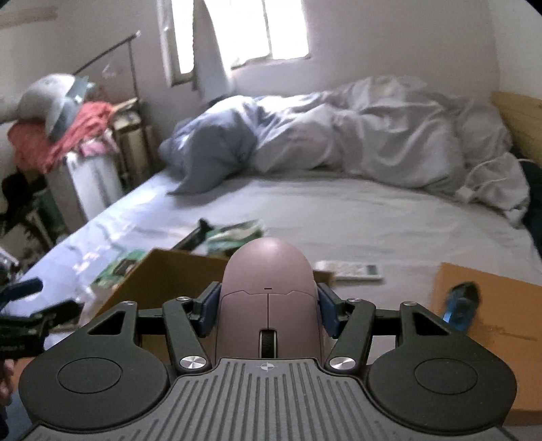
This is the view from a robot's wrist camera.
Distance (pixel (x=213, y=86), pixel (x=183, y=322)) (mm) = 1429
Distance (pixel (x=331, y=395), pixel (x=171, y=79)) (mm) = 1801
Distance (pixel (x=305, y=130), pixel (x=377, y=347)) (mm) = 773
